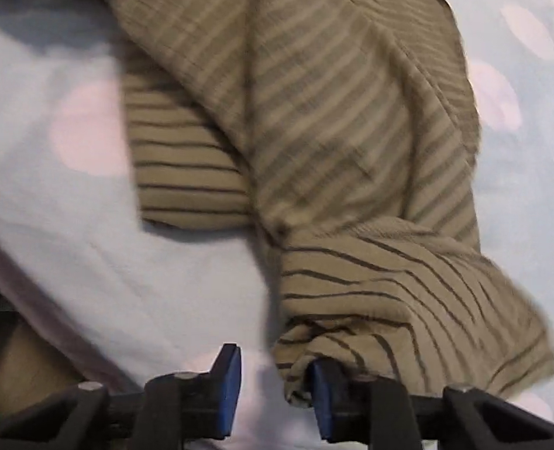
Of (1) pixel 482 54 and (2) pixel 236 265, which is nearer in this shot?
(2) pixel 236 265

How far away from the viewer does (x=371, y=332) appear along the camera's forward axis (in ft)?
0.479

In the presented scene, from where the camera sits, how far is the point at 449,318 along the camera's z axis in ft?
0.495

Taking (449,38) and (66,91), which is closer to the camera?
(66,91)

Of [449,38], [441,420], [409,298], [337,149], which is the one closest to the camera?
[441,420]

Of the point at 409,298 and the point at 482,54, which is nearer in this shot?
the point at 409,298

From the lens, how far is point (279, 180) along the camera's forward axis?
200 mm

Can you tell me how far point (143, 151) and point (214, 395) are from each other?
0.161m

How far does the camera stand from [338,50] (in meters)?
0.208

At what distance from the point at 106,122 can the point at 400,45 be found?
16.8cm

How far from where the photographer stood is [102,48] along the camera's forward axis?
0.788 ft

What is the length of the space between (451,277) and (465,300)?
1.1 centimetres

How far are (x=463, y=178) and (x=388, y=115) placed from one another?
5.2 cm

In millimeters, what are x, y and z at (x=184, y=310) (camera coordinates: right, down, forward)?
(-45, 41, 205)

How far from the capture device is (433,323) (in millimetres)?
148

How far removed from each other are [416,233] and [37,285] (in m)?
0.188

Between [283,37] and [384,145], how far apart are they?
0.072 metres

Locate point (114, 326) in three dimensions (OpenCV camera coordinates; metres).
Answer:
(-0.080, 0.049, 0.201)

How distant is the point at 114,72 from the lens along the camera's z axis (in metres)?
0.237

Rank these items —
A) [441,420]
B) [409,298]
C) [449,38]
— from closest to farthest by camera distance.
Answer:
[441,420] < [409,298] < [449,38]

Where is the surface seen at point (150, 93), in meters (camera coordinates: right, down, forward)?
(-0.070, -0.074, 0.230)

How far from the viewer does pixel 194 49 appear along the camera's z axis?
0.688 feet

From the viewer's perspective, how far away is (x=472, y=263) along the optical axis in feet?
0.543
